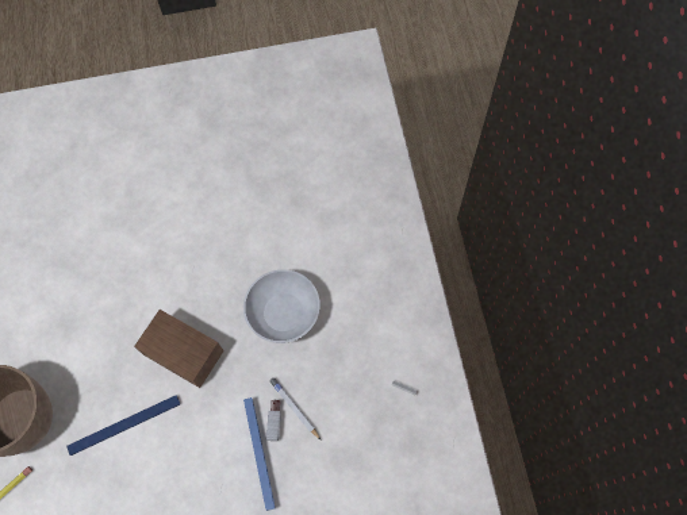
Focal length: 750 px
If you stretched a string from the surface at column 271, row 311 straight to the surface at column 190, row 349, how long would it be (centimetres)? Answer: Around 13 centimeters
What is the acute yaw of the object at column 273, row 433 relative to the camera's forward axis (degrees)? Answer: Around 7 deg
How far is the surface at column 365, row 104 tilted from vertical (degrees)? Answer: Around 90 deg
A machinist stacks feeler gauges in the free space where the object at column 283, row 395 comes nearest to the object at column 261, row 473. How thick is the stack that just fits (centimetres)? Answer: Around 3 centimeters
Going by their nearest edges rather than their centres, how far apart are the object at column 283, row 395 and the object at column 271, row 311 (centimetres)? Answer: Around 5 centimeters
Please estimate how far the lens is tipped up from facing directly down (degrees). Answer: Around 21 deg
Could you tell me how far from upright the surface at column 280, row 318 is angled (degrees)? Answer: Around 90 deg
